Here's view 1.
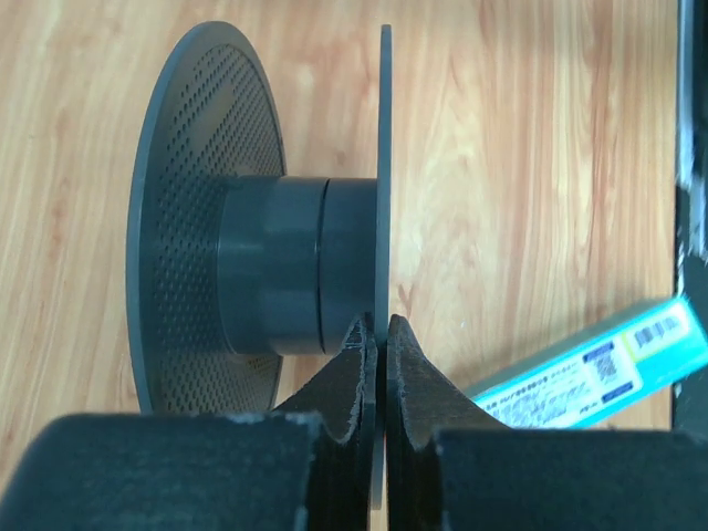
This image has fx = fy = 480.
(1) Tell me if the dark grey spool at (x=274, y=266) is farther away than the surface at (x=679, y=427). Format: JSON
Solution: {"result": false}
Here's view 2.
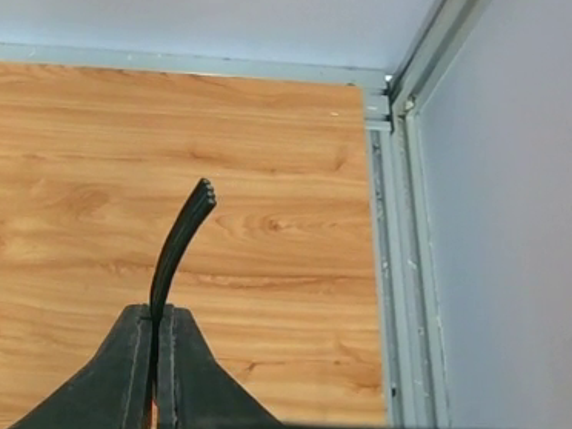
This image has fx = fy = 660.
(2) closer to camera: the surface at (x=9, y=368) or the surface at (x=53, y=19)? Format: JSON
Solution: {"result": "surface at (x=9, y=368)"}
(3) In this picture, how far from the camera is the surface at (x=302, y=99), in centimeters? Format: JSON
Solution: {"result_cm": 63.5}
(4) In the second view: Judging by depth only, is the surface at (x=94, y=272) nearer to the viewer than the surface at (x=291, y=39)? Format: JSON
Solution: {"result": true}
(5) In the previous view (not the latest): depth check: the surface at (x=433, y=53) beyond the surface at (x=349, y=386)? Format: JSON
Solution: {"result": true}
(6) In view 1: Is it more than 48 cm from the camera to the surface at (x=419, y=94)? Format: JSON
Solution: {"result": false}
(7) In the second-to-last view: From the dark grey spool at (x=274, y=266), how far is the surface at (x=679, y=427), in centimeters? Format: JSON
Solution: {"result_cm": 32.5}
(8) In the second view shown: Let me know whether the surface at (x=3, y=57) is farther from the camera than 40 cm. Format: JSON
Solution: {"result": true}
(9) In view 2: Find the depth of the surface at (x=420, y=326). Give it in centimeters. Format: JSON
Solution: {"result_cm": 57.7}
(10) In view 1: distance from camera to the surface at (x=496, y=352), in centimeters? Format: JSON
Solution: {"result_cm": 33.1}
